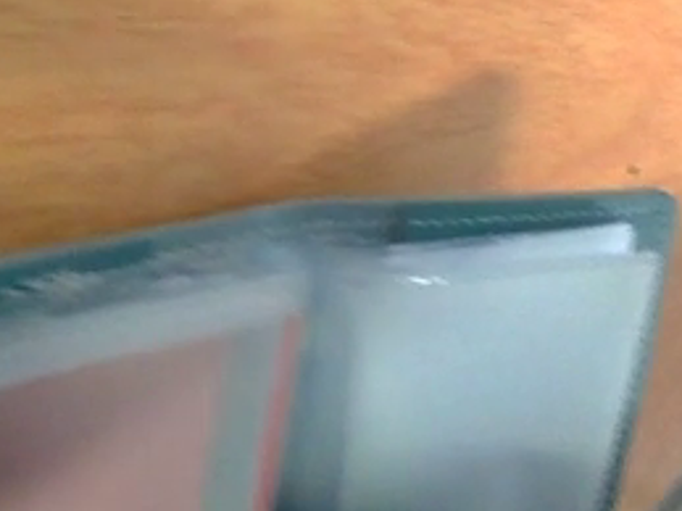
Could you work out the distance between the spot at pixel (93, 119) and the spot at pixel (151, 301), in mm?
19 millimetres.
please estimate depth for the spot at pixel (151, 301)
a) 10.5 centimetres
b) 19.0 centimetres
a
